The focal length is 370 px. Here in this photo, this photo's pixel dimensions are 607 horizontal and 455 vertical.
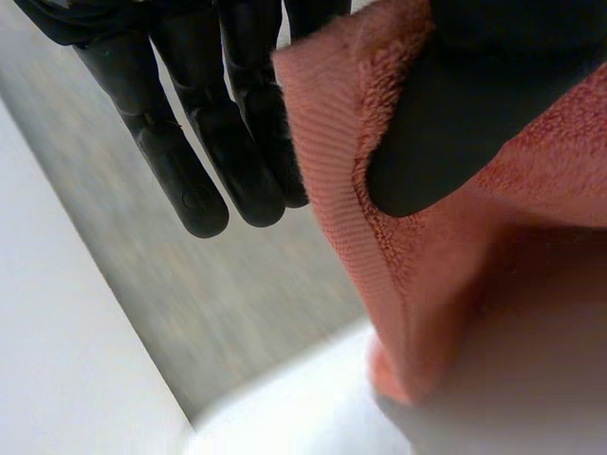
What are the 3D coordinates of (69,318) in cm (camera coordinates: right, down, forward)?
(-26.7, 10.1, 42.0)

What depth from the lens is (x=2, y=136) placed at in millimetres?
486

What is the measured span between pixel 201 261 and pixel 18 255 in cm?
21.4

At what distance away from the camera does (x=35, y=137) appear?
0.53 metres

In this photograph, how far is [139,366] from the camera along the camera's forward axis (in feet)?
1.61

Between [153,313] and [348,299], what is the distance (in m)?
0.29

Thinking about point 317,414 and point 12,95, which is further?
point 12,95

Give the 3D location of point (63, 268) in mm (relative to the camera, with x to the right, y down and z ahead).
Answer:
(-297, 47, 455)

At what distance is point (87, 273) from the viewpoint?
494 millimetres

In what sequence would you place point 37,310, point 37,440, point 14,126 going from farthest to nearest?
point 14,126 → point 37,310 → point 37,440

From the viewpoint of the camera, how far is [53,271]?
44.0 cm

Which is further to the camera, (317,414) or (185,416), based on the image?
(185,416)

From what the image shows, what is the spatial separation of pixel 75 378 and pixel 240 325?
218 millimetres

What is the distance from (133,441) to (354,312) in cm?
31.9

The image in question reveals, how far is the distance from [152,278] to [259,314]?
16.4 cm

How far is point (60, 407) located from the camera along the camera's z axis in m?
0.35

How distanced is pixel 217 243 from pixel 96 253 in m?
0.18

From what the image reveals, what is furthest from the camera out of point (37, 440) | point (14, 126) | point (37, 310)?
point (14, 126)

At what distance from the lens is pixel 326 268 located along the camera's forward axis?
0.55 meters

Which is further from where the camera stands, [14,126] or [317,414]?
[14,126]

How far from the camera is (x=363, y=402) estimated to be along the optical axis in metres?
0.33

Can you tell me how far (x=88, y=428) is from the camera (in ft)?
1.18

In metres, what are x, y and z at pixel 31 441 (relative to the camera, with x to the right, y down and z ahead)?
(-0.225, 0.174, 0.305)
